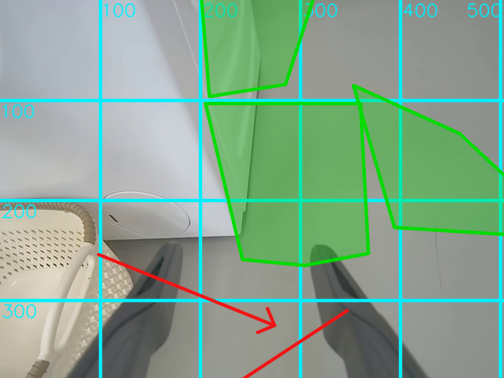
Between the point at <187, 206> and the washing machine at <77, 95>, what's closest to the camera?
The washing machine at <77, 95>.
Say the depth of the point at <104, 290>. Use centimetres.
33.1 cm.
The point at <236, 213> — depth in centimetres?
38.9 cm.
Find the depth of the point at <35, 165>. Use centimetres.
31.5 cm.
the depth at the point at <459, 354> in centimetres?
31.5 cm.
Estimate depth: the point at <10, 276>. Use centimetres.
47.4 cm.
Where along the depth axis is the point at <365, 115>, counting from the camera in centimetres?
51.7 cm.
